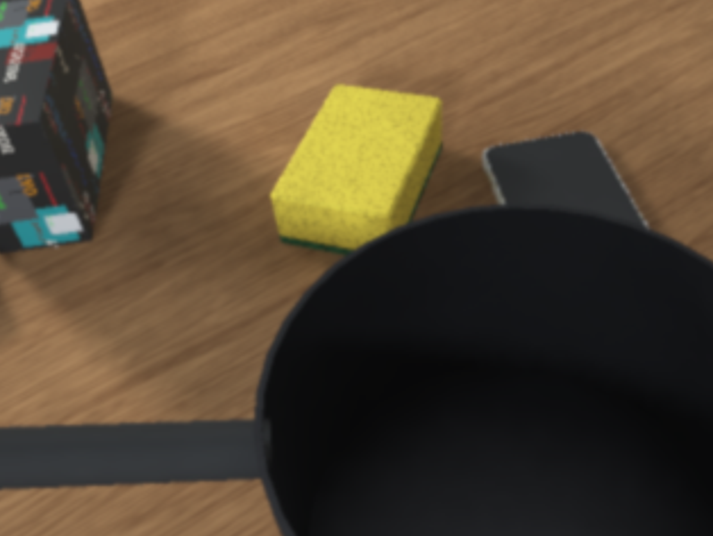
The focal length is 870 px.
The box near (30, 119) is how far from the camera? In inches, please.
19.1 inches
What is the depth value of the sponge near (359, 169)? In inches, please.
20.4 inches
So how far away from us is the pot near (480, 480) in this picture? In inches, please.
16.3 inches
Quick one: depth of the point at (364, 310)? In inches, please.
15.5 inches
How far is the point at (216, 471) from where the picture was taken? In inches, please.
12.2 inches
